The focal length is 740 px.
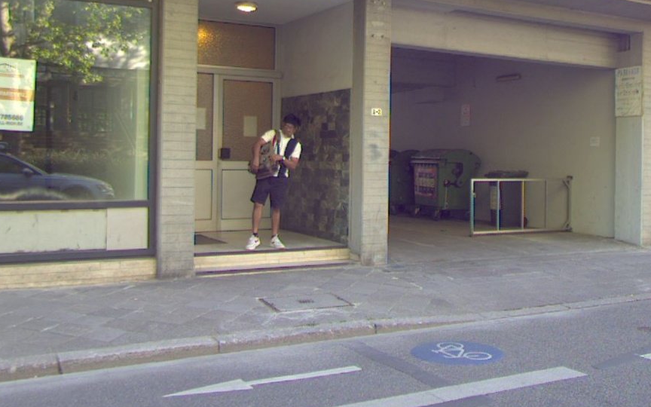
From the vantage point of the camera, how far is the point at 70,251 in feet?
26.1

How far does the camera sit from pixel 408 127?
17.9 metres

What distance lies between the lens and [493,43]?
11.0 m

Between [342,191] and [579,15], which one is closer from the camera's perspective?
[342,191]

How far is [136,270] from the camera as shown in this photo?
8274mm

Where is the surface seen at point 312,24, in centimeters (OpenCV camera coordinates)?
(-19, -245, 1046)

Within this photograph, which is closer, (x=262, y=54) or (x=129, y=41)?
(x=129, y=41)

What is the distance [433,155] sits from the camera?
49.3 ft

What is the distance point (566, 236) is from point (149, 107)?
6.94 metres

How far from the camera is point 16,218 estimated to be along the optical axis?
25.4 feet

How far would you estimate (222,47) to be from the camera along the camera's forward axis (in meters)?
11.0

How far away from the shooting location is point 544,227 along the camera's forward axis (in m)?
13.1

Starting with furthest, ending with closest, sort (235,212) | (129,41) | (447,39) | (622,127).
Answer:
1. (622,127)
2. (235,212)
3. (447,39)
4. (129,41)

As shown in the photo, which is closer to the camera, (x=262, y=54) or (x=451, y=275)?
(x=451, y=275)

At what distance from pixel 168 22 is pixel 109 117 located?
2152mm

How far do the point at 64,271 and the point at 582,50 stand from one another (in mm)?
8570

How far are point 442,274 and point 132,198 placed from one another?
365cm

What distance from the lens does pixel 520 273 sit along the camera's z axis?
29.7 ft

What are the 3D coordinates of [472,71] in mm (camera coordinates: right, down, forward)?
(3166, -2722, 15723)

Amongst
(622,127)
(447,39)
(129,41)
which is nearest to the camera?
(129,41)

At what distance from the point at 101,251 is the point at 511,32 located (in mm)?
6790

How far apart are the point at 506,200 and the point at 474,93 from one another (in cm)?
270

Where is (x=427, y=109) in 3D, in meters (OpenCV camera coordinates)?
(2.41, -2.12, 17.20)
